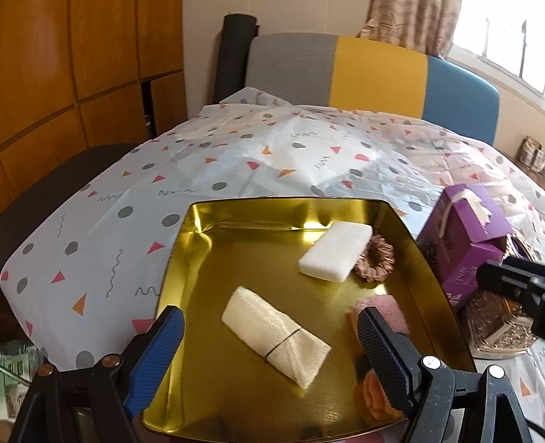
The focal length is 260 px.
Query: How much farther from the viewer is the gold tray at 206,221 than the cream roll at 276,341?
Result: 14.3 centimetres
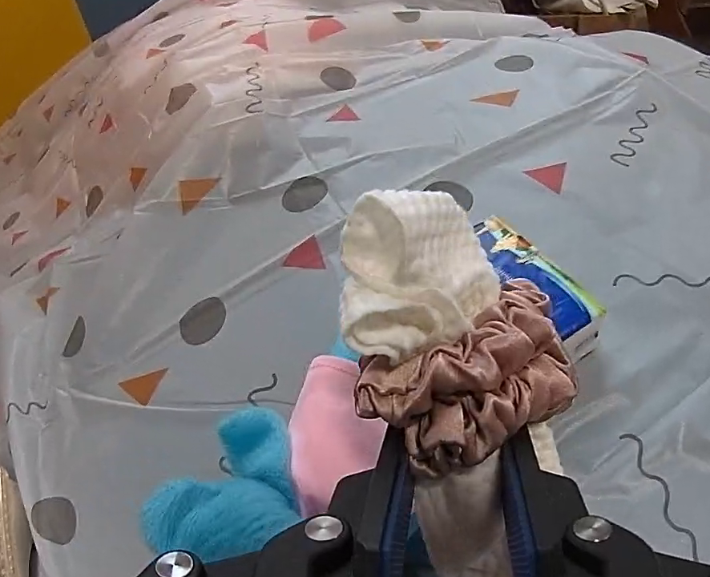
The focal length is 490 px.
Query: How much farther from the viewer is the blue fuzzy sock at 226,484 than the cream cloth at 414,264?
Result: 4.2 centimetres
